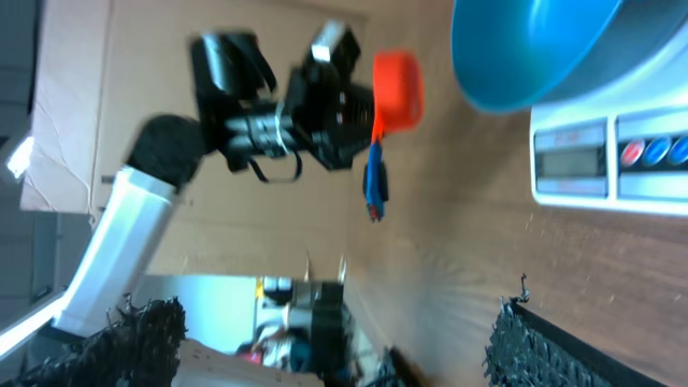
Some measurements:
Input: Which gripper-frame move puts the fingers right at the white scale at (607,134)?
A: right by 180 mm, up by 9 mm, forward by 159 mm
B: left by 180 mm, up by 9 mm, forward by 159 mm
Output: A: right by 180 mm, up by 9 mm, forward by 159 mm
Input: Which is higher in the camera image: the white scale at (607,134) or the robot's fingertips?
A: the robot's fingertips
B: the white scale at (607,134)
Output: B: the white scale at (607,134)
